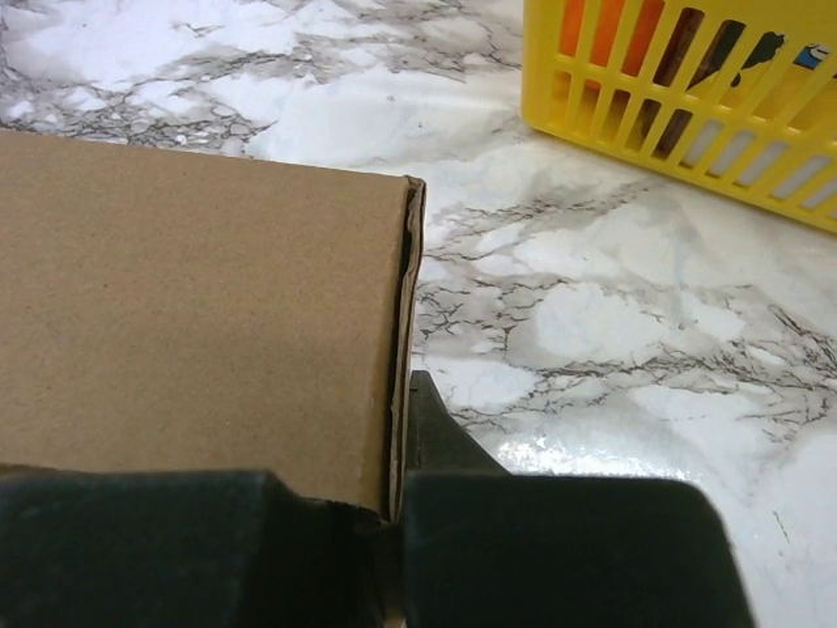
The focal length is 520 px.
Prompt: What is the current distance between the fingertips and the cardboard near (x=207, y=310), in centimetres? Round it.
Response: 7 centimetres

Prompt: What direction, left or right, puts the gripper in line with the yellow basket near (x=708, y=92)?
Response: right

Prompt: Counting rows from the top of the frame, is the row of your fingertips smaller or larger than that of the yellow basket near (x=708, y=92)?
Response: larger

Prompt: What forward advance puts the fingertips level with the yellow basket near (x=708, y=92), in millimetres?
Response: 132 millimetres

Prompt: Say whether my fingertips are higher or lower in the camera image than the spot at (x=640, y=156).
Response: lower

